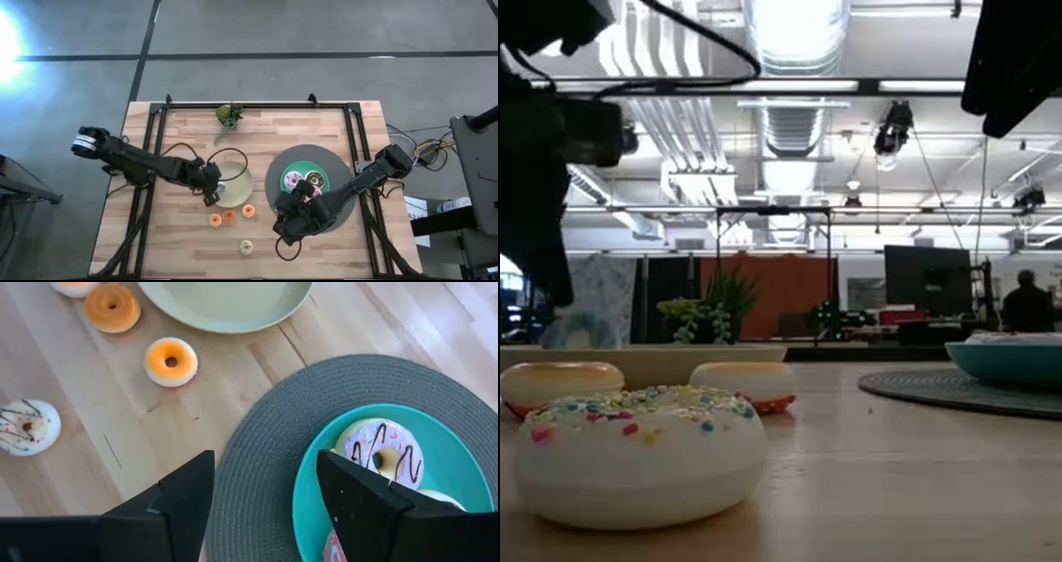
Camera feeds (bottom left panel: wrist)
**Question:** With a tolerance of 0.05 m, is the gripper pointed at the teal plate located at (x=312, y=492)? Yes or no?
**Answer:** No.

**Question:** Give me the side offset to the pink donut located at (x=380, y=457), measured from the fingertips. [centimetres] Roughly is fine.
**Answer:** Right 11 cm.

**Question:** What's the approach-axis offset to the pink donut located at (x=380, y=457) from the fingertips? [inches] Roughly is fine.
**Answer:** 4 in.

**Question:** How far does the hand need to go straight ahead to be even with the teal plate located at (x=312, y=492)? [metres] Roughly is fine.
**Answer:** 0.10 m.

